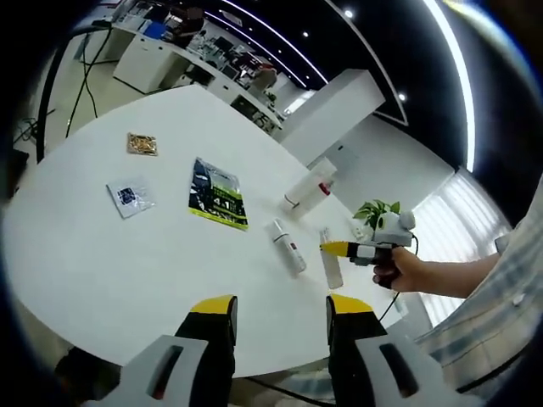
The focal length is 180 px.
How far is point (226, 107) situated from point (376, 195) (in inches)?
100.18

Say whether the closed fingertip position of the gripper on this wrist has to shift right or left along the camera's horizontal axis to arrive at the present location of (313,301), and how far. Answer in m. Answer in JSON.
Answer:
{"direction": "right", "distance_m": 0.072}

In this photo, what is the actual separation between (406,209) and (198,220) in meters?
2.701

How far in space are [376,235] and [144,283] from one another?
386mm

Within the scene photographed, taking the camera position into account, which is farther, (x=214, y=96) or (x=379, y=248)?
(x=214, y=96)

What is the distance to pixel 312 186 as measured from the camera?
472 millimetres

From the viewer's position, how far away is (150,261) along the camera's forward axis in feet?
0.507

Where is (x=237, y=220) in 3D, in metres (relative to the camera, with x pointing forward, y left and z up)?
(0.322, 0.076, -0.012)

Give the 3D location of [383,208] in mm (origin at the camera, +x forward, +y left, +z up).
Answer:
(1110, -728, 43)

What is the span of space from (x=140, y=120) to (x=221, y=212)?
0.279 metres

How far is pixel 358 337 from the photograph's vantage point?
60mm

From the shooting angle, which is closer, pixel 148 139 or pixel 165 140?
pixel 148 139

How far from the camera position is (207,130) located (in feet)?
1.509

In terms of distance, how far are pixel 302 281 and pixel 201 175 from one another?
292 mm

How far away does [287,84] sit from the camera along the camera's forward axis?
463.5 cm

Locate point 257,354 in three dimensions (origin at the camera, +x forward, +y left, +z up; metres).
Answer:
(0.174, 0.028, -0.176)

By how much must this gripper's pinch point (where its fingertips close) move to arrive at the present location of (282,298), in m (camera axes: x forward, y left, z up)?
(0.153, -0.007, -0.090)

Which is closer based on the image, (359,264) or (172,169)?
(172,169)

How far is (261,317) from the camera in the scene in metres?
0.222

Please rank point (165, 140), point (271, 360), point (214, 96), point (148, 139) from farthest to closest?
point (214, 96)
point (165, 140)
point (148, 139)
point (271, 360)

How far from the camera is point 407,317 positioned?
1.463 m

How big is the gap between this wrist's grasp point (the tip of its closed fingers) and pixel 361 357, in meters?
0.086

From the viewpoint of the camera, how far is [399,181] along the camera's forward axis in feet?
7.687

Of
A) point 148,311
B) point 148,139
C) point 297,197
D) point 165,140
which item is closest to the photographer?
point 148,311

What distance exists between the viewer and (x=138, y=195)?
0.184m

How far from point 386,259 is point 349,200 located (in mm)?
2818

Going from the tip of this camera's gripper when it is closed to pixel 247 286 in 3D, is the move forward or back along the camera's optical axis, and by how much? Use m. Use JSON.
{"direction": "forward", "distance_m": 0.118}
